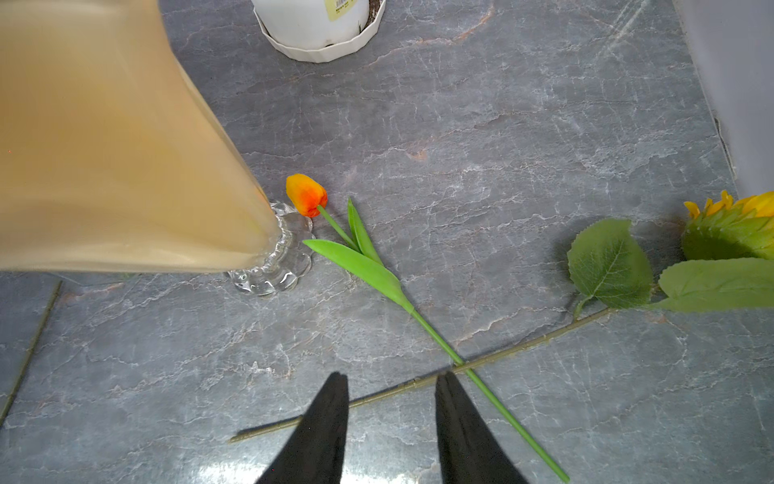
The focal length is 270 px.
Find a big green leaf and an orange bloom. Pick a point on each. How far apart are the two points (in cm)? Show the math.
Big green leaf: pixel (710, 289), depth ≈ 20.2 cm
Orange bloom: pixel (307, 194), depth ≈ 25.5 cm
Gap across the image ≈ 32.5 cm
Depth gap = 25.5 - 20.2 = 5.3 cm
Distance = √(gap across the image² + depth gap²) = √(32.5² + 5.3²) = 32.9 cm
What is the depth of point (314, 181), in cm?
26.5
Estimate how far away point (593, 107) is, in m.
0.298
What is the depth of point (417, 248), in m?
0.264
